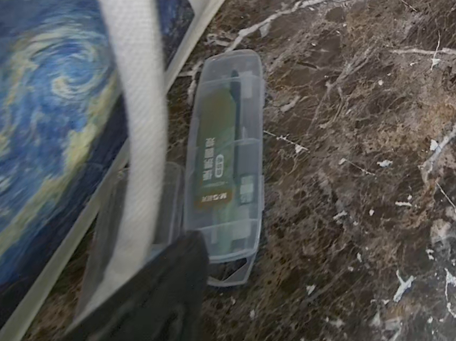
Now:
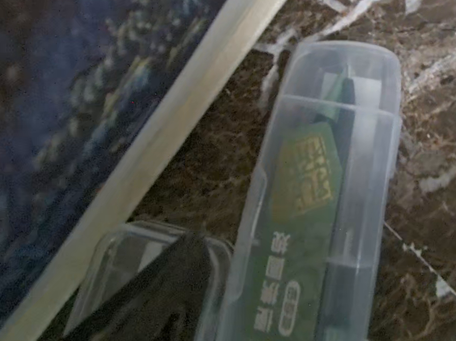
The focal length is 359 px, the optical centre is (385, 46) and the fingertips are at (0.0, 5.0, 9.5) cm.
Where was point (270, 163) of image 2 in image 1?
[198, 114]
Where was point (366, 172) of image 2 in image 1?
[250, 104]
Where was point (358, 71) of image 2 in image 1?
[240, 69]
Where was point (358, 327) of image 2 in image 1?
[256, 170]
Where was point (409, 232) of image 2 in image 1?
[278, 131]
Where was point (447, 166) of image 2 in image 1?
[293, 97]
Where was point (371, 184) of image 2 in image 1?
[253, 109]
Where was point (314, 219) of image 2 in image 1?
[225, 128]
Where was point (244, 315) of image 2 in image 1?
[196, 177]
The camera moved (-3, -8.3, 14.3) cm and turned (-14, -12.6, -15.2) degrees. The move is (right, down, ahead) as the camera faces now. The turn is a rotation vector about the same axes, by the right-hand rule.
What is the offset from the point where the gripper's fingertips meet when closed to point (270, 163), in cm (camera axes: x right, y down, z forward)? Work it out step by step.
Match in image 1: (198, 114)
Lens distortion: small
Corrected for the turn = (198, 114) rotated by (14, 12.6, 15.2) degrees = (290, -13)
Shift in y = -13 - 163 = -176 px
Pixels from centre = -13 - 46 = -59 px
Depth = (focal length × move down - pixels from centre × move ahead) / shift = (359 × (-8.3) - (-59) × 14.3) / (-176) = (-2979.7 - (-843.7)) / (-176) = -2136 / (-176) = 12.1 cm
Right of the camera ≈ -3.9 cm
Down from the camera ≈ 3.7 cm
Offset = (right, down, depth) - fingertips = (-3.9, 3.7, 12.1) - (0.0, 5.0, 9.5) = (-3.9, -1.3, 2.6) cm
Between the fingers? no
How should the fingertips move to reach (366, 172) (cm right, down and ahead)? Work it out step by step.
Match in image 1: (250, 104)
Lens distortion: small
Corrected for the turn = (250, 104) rotated by (14, 12.6, 15.2) degrees = (335, -10)
Shift in y = -10 - 172 = -182 px
Pixels from centre = -10 - 46 = -56 px
Depth = (focal length × move down - pixels from centre × move ahead) / shift = (359 × (-8.3) - (-56) × 14.3) / (-182) = (-2979.7 - (-800.8)) / (-182) = -2178.9 / (-182) = 12.0 cm
Right of the camera ≈ -0.6 cm
Down from the camera ≈ 3.9 cm
Offset = (right, down, depth) - fingertips = (-0.6, 3.9, 12.0) - (0.0, 5.0, 9.5) = (-0.6, -1.1, 2.5) cm
Between the fingers? no
